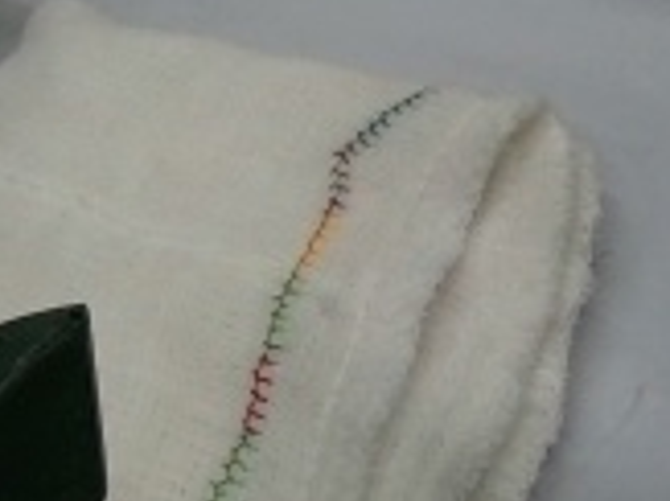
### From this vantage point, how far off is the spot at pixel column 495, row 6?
The spot at pixel column 495, row 6 sits about 7.8 in away.

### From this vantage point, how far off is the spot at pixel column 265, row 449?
The spot at pixel column 265, row 449 sits about 5.1 in away.

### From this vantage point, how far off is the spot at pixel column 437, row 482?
The spot at pixel column 437, row 482 sits about 4.9 in away.

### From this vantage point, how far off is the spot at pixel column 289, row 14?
The spot at pixel column 289, row 14 sits about 8.5 in away.

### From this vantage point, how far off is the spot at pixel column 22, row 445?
The spot at pixel column 22, row 445 sits about 3.1 in away.

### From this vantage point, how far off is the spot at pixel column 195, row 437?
The spot at pixel column 195, row 437 sits about 5.3 in away.

